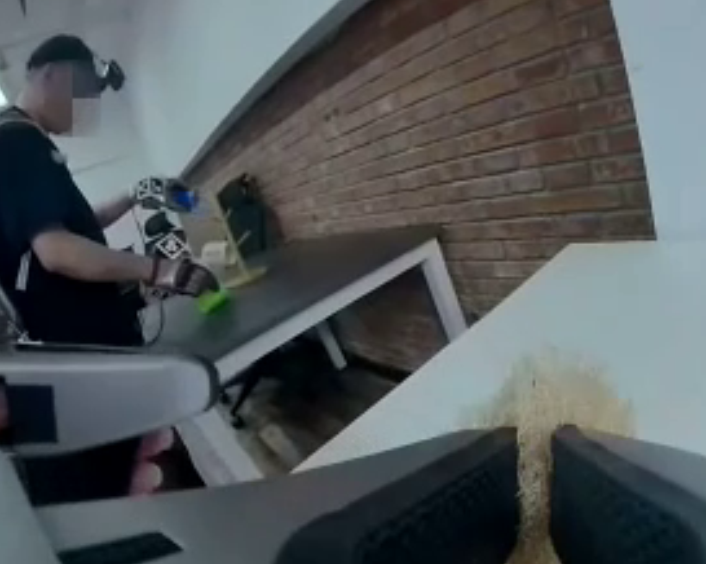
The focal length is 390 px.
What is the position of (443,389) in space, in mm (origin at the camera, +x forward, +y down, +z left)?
(374, 105, -82)

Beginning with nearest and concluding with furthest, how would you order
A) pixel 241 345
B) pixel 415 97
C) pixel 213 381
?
1. pixel 213 381
2. pixel 241 345
3. pixel 415 97

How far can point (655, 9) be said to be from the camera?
30.8 centimetres

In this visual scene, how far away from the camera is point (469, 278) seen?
1.12m

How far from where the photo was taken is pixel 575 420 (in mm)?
99

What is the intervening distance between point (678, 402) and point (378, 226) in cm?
122.9

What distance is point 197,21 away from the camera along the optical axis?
179.5 cm

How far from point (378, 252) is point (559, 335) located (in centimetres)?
78.6

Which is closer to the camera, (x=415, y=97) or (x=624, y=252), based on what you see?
(x=624, y=252)

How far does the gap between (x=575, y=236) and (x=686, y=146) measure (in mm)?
420

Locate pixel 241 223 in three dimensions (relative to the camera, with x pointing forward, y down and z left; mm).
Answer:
(2239, -299, 601)

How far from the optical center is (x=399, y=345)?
1688 millimetres

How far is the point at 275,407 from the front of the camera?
2307 millimetres

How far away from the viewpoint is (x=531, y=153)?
2.493 feet

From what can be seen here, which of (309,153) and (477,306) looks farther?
(309,153)

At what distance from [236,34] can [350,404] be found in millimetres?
1685

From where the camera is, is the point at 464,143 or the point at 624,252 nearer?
the point at 624,252

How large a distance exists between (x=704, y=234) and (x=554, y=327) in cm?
27.1

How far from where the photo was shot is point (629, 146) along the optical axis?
0.56 meters

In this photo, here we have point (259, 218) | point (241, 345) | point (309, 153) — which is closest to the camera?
point (241, 345)

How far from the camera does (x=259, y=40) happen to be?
1.32 metres

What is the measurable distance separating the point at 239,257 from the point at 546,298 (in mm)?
1178

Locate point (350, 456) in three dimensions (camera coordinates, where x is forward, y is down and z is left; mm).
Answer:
(343, 148, 9)
